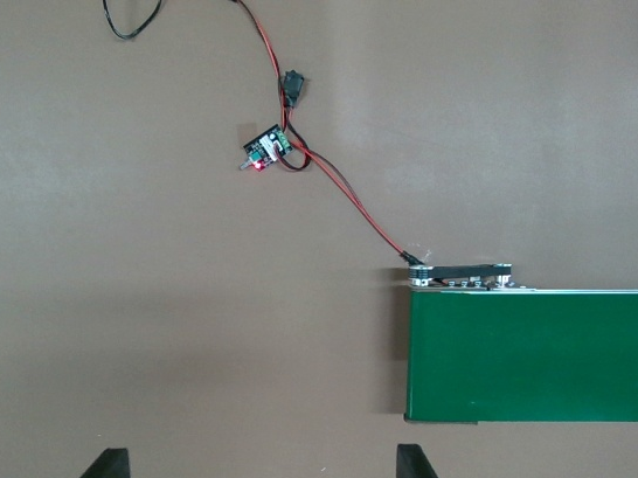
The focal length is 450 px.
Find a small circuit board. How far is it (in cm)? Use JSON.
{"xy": [263, 151], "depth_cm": 53.7}
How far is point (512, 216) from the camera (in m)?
0.542
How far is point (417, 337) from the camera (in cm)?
50.1
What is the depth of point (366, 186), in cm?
54.4
